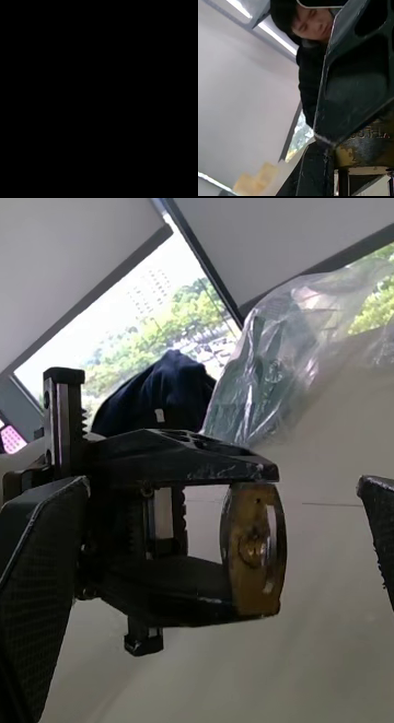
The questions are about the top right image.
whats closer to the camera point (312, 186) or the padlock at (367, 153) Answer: point (312, 186)
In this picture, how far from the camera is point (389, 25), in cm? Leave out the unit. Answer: 6.8
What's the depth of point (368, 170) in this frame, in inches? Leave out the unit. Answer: 3.7
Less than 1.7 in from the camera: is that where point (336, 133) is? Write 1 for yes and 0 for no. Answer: 0
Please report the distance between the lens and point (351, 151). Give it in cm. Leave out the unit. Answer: 8.9
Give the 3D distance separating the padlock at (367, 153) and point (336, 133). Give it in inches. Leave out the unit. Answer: 0.8
